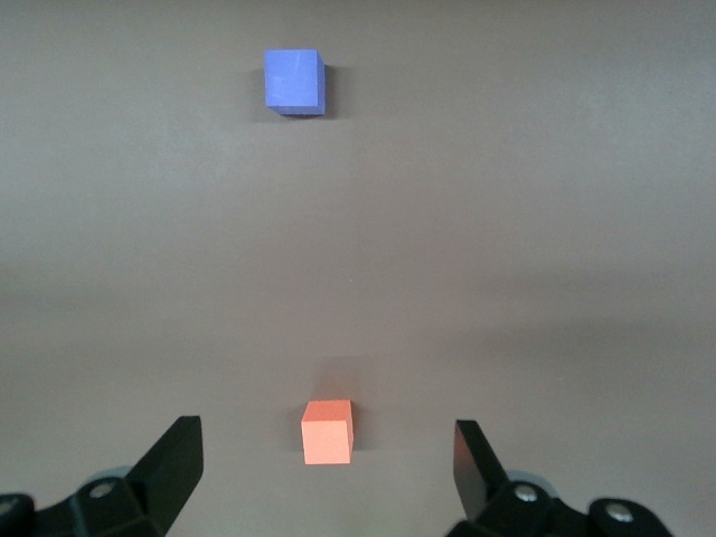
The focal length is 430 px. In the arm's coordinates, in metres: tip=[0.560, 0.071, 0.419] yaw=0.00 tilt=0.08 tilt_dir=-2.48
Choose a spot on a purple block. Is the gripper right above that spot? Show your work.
Purple block: at (294, 83)
Where the gripper would land: (370, 262)
Offset right in the image ≈ -0.084 m
Offset up in the image ≈ 0.215 m
Image right, in the arm's axes = (cos(yaw), sin(yaw)) = (cos(0.00), sin(0.00)) = (1.000, 0.000)
Image up, in the arm's axes = (-sin(yaw), cos(yaw)) = (0.000, 1.000)
Move = offset right · image right + offset up · image up = -0.084 · (1.000, 0.000) + 0.215 · (0.000, 1.000) = (-0.084, 0.215) m
Target = tip + move = (0.560, 0.071) + (-0.084, 0.215) = (0.476, 0.286) m
Length of the move = √((-0.084)² + 0.215²) = 0.231 m
Lined up (within 0.02 m)? 0.231 ≥ 0.02, so no
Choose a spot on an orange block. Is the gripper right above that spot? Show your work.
Orange block: at (328, 433)
Where the gripper would land: (370, 262)
Offset right in the image ≈ -0.055 m
Offset up in the image ≈ -0.222 m
Image right, in the arm's axes = (cos(yaw), sin(yaw)) = (cos(0.00), sin(0.00)) = (1.000, 0.000)
Image up, in the arm's axes = (-sin(yaw), cos(yaw)) = (0.000, 1.000)
Move = offset right · image right + offset up · image up = -0.055 · (1.000, 0.000) + (-0.222) · (0.000, 1.000) = (-0.055, -0.222) m
Target = tip + move = (0.560, 0.071) + (-0.055, -0.222) = (0.505, -0.151) m
Length of the move = √((-0.055)² + (-0.222)²) = 0.229 m
Lined up (within 0.02 m)? 0.229 ≥ 0.02, so no
